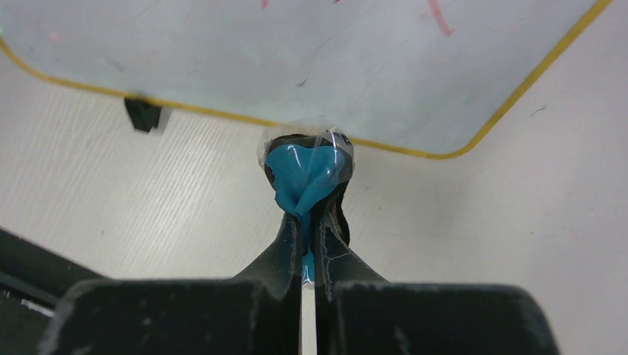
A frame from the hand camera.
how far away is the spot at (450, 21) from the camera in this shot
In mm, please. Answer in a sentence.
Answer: Measured from the camera, the spot at (450, 21) is 174 mm away.
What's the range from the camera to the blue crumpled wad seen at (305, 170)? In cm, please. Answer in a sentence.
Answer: The camera sees the blue crumpled wad seen at (305, 170) at a depth of 12.9 cm.
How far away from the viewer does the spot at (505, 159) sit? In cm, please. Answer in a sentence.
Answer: In this image, the depth of the spot at (505, 159) is roughly 30.1 cm.
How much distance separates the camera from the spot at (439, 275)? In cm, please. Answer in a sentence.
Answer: Seen from the camera, the spot at (439, 275) lies at a depth of 30.4 cm.
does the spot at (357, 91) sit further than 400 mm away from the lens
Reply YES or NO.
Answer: NO
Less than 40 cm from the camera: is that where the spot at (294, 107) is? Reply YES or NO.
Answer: YES
